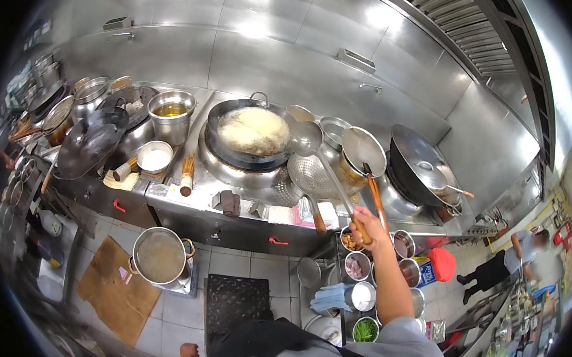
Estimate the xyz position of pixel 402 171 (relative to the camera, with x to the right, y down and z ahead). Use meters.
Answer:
(0.732, -0.042, 1.111)

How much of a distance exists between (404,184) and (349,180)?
0.431 meters

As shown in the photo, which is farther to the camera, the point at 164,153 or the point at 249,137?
the point at 249,137

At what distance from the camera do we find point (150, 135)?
89.8 centimetres

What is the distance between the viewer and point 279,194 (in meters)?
0.954

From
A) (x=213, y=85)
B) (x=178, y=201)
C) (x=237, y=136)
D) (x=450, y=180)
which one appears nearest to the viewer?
(x=178, y=201)

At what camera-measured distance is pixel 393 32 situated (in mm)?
1018

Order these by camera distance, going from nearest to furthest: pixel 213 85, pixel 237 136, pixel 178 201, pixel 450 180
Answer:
pixel 178 201, pixel 237 136, pixel 450 180, pixel 213 85

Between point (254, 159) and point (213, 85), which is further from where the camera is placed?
point (213, 85)

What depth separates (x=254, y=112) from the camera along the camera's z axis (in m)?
1.003

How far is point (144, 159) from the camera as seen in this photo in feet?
2.314

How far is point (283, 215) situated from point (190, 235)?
624 millimetres

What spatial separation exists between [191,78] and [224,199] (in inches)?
41.05

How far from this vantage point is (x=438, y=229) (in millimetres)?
1125

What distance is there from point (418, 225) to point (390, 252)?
99.7 centimetres

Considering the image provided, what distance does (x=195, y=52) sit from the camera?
3.425 feet

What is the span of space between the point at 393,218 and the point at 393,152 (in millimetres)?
433

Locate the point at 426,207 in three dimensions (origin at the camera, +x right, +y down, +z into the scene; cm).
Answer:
(101.5, 21.8, 117.7)

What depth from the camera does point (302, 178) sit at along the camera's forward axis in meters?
1.017

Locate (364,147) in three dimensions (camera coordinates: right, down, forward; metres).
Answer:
(0.436, -0.172, 1.041)

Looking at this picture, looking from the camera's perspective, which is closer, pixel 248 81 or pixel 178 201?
pixel 178 201

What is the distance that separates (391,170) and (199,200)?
44.50 inches

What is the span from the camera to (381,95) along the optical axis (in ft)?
4.151
